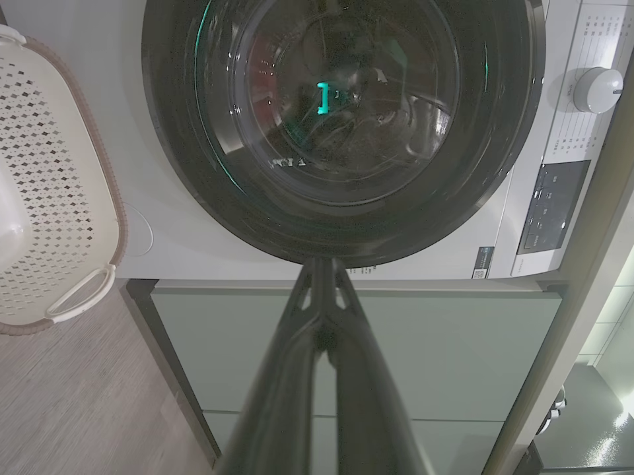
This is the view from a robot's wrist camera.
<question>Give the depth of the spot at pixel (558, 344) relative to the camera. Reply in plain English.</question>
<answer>It's 59.3 centimetres away.</answer>
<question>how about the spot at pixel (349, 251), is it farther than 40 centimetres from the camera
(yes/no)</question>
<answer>Yes.</answer>
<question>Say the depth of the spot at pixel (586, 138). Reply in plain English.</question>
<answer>Maybe 41.6 centimetres.</answer>
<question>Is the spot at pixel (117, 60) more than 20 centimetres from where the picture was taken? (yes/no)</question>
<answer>Yes.</answer>
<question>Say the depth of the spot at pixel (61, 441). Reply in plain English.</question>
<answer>Estimated at 57.2 centimetres.</answer>
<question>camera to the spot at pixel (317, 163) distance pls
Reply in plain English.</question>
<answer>Depth: 48.9 centimetres.</answer>
